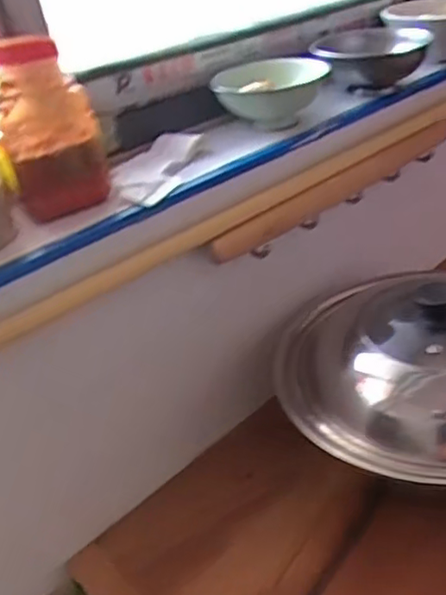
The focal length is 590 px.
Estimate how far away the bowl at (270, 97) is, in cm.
67.7
